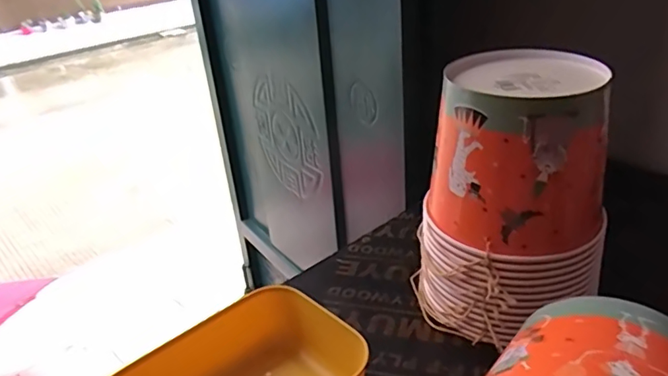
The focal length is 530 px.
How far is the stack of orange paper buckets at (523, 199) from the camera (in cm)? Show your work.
Edges: (538, 48), (500, 351)
Physical span ~ 27.6 cm
Span in the image = sqrt((538 - 500)**2 + (351 - 48)**2) = 305 px
Distance = focal length * physical span / span in the image = 530 * 27.6 / 305 = 48.0 cm
